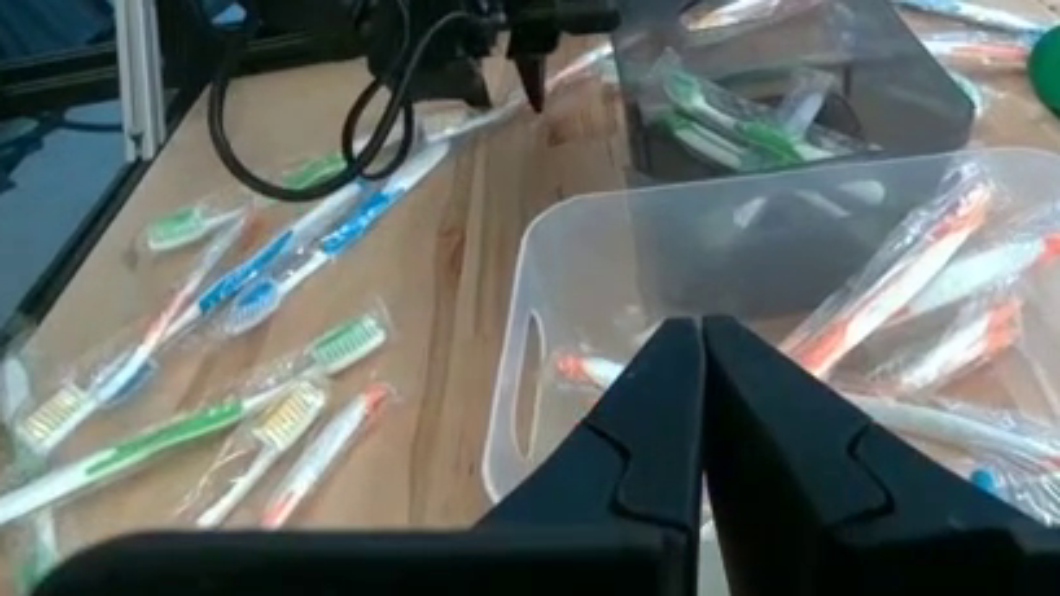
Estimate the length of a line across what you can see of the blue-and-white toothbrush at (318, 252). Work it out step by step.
Actual size: about 16.4 cm
Endpoints: (224, 329), (446, 150)
Apparent size = sqrt((446 - 224)^2 + (329 - 150)^2) = 285 px
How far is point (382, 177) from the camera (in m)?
0.49
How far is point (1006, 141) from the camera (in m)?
0.44
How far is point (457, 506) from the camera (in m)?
0.31
